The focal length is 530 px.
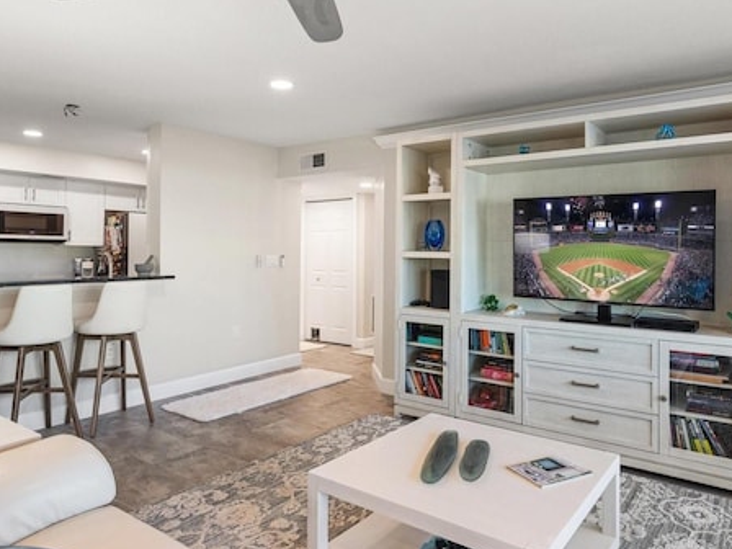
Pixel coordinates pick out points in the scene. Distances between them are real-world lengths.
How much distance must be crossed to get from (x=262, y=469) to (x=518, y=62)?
2.64m

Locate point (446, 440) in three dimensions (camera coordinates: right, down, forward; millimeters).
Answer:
(327, 663, 2139)

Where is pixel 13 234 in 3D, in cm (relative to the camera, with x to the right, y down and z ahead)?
(-347, -40, 523)

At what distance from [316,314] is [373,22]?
16.7ft

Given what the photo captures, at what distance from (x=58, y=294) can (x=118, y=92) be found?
1.34 metres

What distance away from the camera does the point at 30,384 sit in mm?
3553

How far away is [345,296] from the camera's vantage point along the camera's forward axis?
6.66 meters

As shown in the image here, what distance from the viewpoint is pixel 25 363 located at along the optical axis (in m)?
3.62

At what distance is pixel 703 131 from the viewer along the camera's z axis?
3014 mm

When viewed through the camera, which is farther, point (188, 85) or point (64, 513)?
point (188, 85)

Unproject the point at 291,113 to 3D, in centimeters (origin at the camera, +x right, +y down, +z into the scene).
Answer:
(-55, -121, 389)

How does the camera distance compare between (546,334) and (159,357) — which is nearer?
(546,334)

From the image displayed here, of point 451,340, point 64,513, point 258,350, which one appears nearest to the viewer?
point 64,513

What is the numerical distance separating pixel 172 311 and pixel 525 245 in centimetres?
287

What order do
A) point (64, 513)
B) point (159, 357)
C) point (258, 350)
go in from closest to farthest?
point (64, 513) → point (159, 357) → point (258, 350)

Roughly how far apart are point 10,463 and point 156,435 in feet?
6.83

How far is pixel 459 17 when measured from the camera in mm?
2241

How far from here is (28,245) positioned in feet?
18.7

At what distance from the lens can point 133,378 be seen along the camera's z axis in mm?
4018

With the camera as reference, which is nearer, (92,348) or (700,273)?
(700,273)

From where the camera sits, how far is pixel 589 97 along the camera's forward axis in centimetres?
334

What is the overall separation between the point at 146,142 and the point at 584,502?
188 inches

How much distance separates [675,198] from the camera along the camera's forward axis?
9.70 feet
